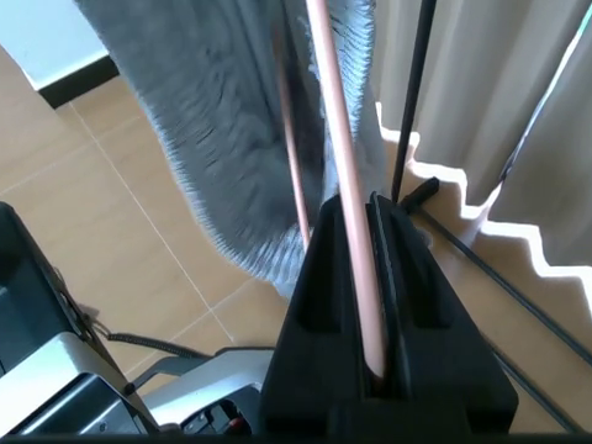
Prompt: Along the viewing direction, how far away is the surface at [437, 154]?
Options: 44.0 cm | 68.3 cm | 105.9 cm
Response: 105.9 cm

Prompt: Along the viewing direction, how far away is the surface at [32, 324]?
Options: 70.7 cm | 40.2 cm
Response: 40.2 cm

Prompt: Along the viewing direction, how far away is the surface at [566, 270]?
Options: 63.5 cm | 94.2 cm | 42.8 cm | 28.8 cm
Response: 94.2 cm

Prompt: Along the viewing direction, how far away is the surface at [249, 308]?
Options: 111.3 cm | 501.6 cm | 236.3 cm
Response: 111.3 cm

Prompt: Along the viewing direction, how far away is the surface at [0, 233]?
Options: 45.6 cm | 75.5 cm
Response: 45.6 cm

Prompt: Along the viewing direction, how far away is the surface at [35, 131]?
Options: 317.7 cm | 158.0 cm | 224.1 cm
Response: 158.0 cm

